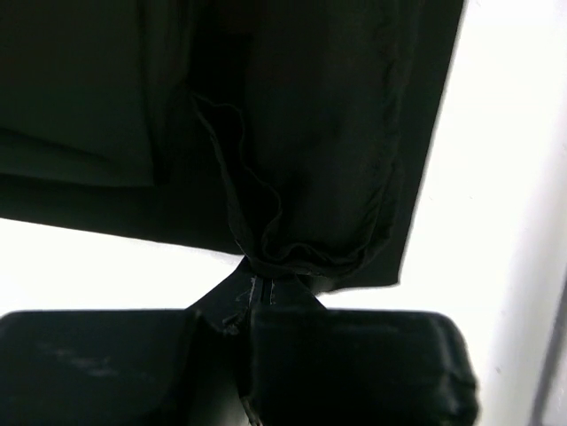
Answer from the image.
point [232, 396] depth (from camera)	6.4 centimeters
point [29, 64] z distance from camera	18.9 centimeters
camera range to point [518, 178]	28.7 centimeters
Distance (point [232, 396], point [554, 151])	33.8 centimeters
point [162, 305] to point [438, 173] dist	23.5 centimeters
